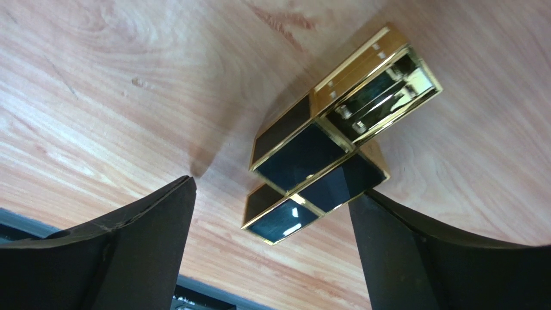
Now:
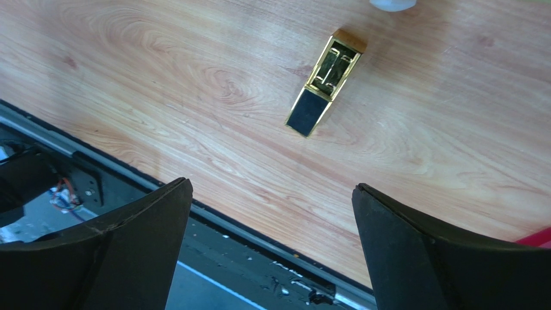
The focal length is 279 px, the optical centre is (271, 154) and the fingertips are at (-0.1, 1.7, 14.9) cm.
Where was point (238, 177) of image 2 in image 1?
[106, 185]
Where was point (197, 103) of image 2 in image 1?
[7, 29]
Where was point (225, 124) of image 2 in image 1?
[83, 91]
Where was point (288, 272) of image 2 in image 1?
[176, 301]
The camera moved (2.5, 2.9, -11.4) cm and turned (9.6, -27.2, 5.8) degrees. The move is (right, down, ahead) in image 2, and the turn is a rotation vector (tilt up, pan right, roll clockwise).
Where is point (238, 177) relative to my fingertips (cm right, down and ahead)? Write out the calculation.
Match in image 1: (106, 185)
Lens distortion: small
With the camera's turn undone = (106, 185) rotated by (-9.6, 27.2, -5.8) degrees = (257, 235)
Parallax in y = 235 - 177 = 58 px
Pixels from centre = 235 - 154 = 81 px
Depth = (focal length * move down - pixels from centre * move ahead) / parallax = (279 * 2.9 - 81 * (-11.4)) / 58 = (809.1 - (-923.4)) / 58 = 1732.5 / 58 = 29.9 cm
Right of the camera = (x - centre x) * depth / focal length = (238 - 271) * 29.9 / 279 = -3.5 cm
Down from the camera = (y - centre y) * depth / focal length = (177 - 154) * 29.9 / 279 = 2.5 cm
Offset = (right, down, depth) - fingertips = (-3.5, 2.5, 29.9) - (-0.1, 1.7, 14.9) = (-3.4, 0.8, 15.0) cm
Would the fingertips close on that exact spot? no
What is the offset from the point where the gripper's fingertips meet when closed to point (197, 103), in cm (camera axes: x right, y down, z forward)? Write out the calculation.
Match in image 1: (7, 29)
Lens distortion: small
With the camera's turn undone = (7, 29) rotated by (-9.6, 27.2, -5.8) degrees = (190, 119)
Parallax in y = 119 - 103 = 16 px
Pixels from centre = 119 - 154 = -35 px
Depth = (focal length * move down - pixels from centre * move ahead) / parallax = (279 * 2.9 - (-35) * (-11.4)) / 16 = (809.1 - 399) / 16 = 410.1 / 16 = 25.6 cm
Right of the camera = (x - centre x) * depth / focal length = (197 - 271) * 25.6 / 279 = -6.8 cm
Down from the camera = (y - centre y) * depth / focal length = (103 - 154) * 25.6 / 279 = -4.7 cm
Offset = (right, down, depth) - fingertips = (-6.8, -4.7, 25.6) - (-0.1, 1.7, 14.9) = (-6.7, -6.4, 10.7) cm
Would the fingertips close on that exact spot? no
